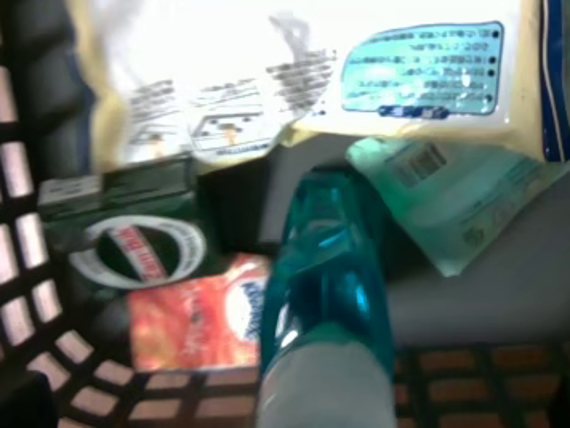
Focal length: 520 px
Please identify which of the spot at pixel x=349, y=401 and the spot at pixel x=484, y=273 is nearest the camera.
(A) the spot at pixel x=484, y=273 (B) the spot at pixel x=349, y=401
B

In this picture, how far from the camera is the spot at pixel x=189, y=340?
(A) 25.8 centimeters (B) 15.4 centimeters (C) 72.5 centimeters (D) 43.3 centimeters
A

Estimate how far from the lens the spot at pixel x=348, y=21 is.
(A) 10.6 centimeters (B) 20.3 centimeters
B

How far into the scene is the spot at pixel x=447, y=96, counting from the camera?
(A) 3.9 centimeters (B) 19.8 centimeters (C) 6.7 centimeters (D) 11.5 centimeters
B

